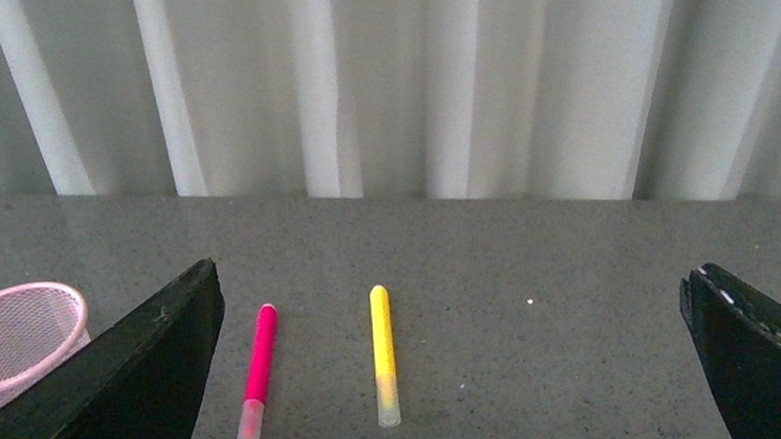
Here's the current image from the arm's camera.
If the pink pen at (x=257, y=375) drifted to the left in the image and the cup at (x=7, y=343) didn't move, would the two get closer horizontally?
yes
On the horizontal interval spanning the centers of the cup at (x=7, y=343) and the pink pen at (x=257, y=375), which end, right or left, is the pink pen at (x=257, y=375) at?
right
